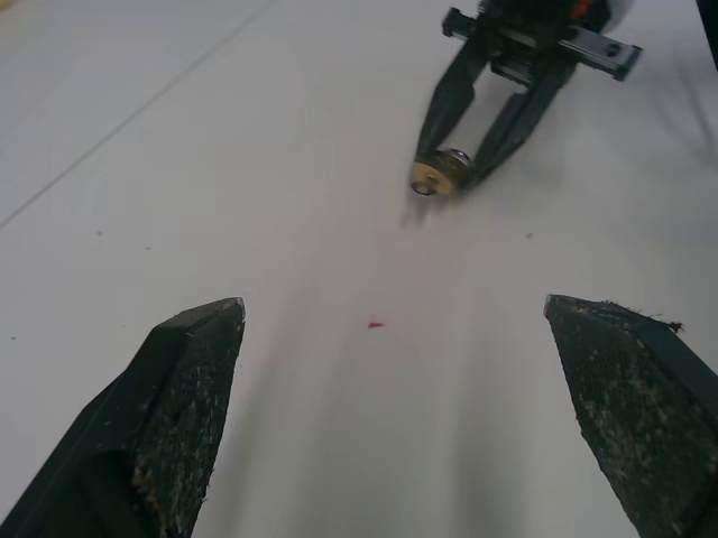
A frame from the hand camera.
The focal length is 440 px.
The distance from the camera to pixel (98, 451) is 2.2 in.
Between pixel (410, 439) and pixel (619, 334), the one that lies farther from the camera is pixel (410, 439).
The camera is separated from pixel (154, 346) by 2.8 in.
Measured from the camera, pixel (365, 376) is 7.0 in away.
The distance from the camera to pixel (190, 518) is 2.8 in.
